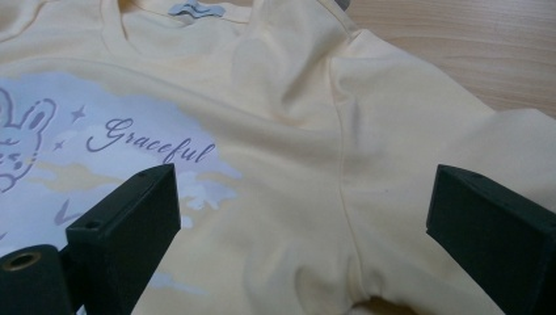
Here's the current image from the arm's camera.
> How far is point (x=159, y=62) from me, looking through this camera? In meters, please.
0.23 meters
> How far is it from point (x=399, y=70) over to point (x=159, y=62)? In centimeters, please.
18 centimeters
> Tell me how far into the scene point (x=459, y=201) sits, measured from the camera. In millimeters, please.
80 millimeters
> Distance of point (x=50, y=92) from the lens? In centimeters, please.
21 centimeters
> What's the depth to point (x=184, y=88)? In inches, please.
8 inches
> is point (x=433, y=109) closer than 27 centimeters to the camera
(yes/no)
yes
